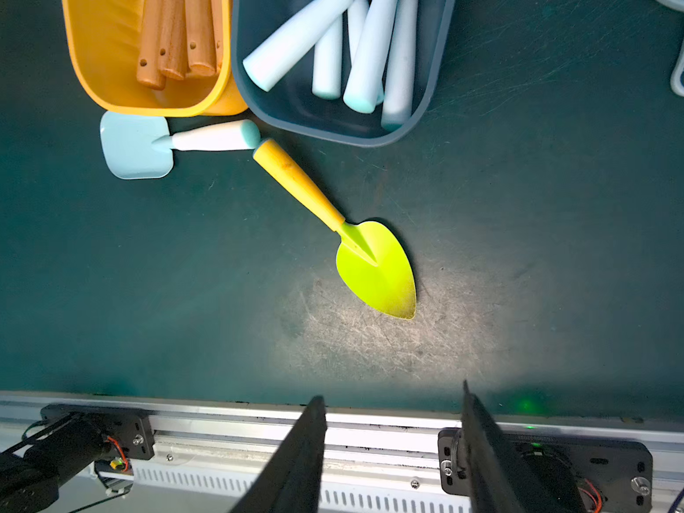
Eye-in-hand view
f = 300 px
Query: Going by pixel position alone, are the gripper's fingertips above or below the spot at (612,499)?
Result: above
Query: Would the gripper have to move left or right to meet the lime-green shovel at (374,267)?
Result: left
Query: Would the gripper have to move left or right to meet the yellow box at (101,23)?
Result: left
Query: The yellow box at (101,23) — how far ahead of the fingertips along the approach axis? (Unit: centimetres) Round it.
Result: about 27 cm
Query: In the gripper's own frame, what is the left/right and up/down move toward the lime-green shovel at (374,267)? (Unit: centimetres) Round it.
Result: left: 2 cm, then down: 6 cm
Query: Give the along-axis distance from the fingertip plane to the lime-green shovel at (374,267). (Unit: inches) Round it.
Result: about 8 in
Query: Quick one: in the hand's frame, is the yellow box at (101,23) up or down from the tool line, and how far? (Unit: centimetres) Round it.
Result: up: 14 cm
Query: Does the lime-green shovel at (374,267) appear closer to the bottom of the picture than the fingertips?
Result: no
